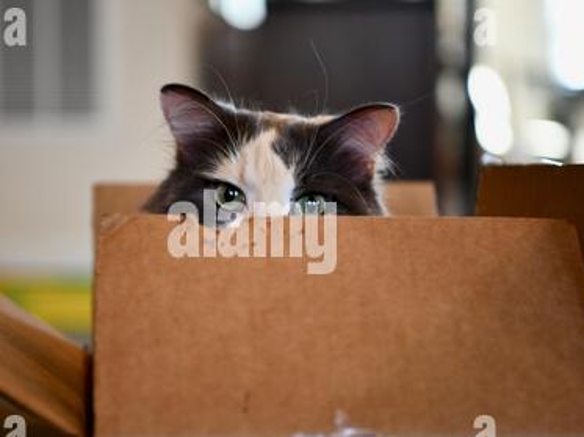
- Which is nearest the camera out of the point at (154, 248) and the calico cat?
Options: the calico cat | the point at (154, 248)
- the point at (154, 248)
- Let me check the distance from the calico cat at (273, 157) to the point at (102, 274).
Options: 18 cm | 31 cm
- 18 cm
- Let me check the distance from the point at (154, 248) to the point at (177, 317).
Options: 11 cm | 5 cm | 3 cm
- 3 cm
